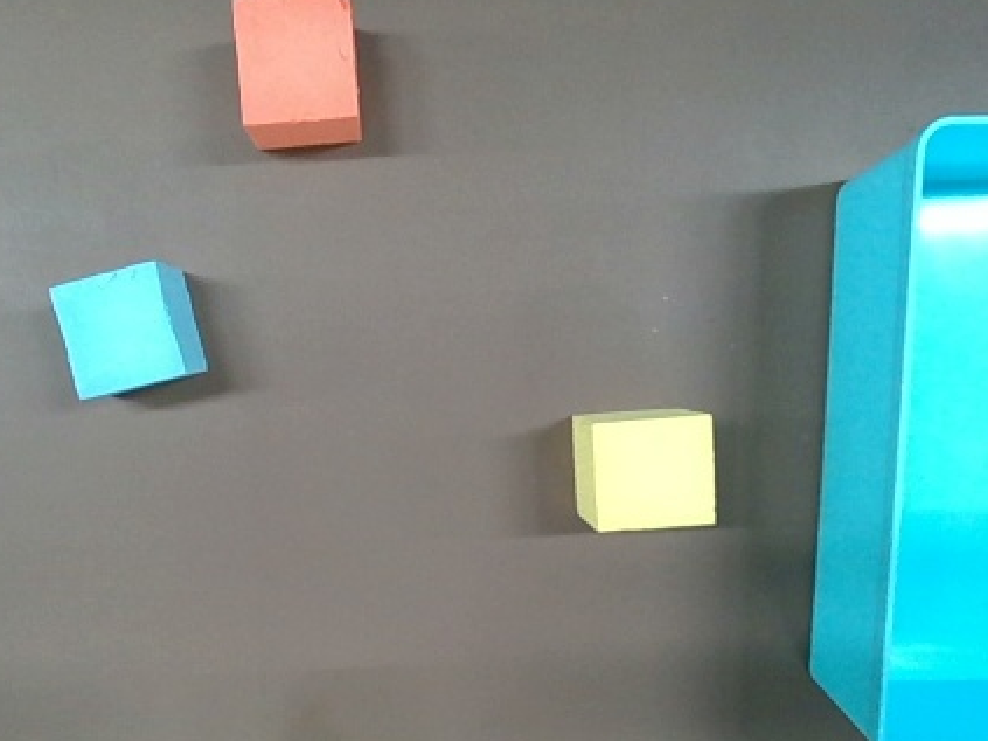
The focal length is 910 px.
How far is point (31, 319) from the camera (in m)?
0.535
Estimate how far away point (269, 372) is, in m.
0.538
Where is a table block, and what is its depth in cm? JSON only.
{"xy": [645, 464], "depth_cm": 47.8}
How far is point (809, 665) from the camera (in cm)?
56.1
